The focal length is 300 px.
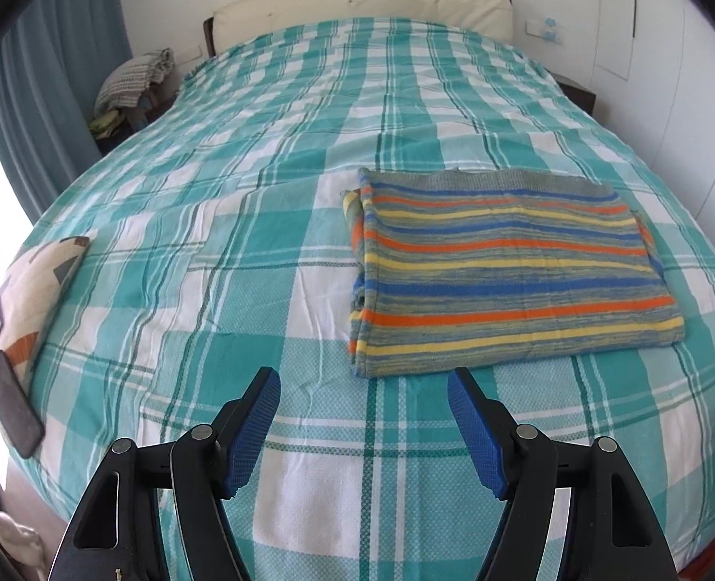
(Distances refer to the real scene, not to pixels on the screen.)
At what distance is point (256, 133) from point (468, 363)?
60.1 cm

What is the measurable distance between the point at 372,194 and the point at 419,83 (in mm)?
676

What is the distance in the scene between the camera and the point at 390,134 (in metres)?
0.429

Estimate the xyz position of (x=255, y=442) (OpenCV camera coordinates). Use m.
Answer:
(-0.033, 0.048, 0.082)

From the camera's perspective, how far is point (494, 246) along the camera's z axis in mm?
281

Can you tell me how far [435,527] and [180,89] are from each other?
211.7 cm

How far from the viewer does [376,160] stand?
398mm

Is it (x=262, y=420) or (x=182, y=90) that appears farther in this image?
(x=182, y=90)

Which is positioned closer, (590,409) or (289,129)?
(590,409)

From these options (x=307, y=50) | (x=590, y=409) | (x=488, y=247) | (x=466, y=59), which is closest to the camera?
(x=590, y=409)

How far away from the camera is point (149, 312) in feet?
0.911

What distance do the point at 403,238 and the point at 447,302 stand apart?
8.4 cm

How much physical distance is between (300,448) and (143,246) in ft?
1.170

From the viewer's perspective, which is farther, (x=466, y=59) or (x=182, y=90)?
(x=182, y=90)

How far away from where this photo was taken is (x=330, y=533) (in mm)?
149

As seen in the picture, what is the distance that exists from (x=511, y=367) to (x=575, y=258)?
163mm

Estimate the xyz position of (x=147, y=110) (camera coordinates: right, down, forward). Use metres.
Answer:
(-1.476, -1.266, 1.416)

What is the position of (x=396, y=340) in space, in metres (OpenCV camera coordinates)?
(0.030, 0.039, 0.229)

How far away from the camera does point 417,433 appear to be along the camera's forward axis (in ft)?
0.613

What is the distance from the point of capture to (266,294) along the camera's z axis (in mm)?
276

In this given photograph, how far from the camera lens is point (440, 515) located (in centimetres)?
14.9

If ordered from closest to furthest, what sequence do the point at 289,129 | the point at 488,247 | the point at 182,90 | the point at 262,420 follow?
the point at 262,420 → the point at 488,247 → the point at 289,129 → the point at 182,90

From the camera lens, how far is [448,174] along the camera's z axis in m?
0.354
